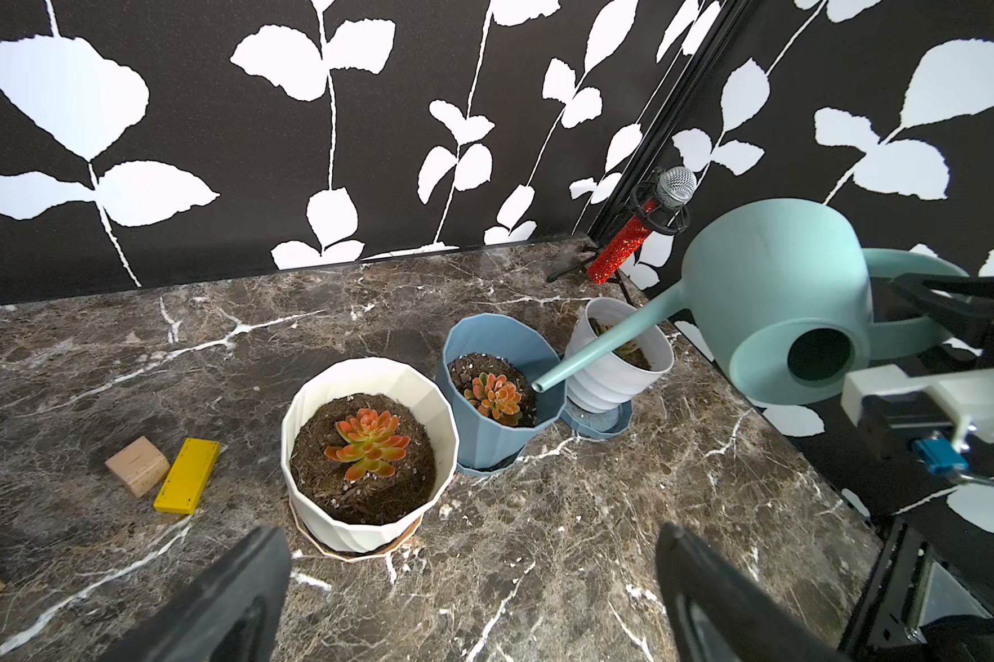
Say how far the tool tip is from the small white pot at x=355, y=376. 27 cm
How far would my fingertips travel in a straight line to get to the blue pot at x=487, y=334? 35 cm
To get my fingers lined up with the mint-green watering can at x=772, y=287, which way and how far do I move sideways? right by 24 cm
